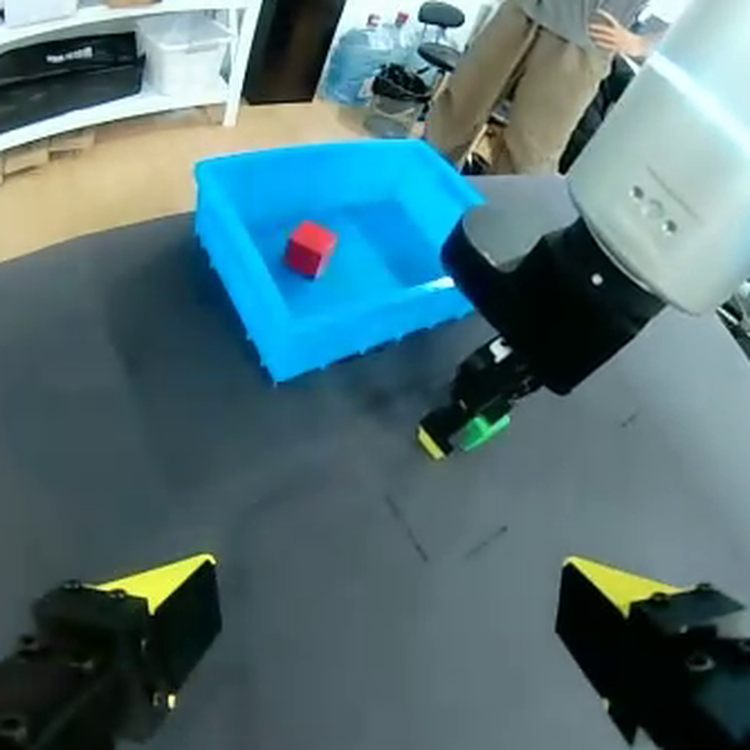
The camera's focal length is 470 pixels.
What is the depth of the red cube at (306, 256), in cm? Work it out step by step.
Real span ~ 4.2 cm
Edges: (299, 274), (319, 224)
Span in the image = sqrt((319 - 299)**2 + (274 - 224)**2) = 54 px
Distance from the camera = focal length * real span / span in the image = 470 * 4.2 / 54 = 36.6 cm
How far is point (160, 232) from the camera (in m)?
0.343
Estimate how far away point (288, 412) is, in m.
0.307
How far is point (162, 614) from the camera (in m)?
0.076
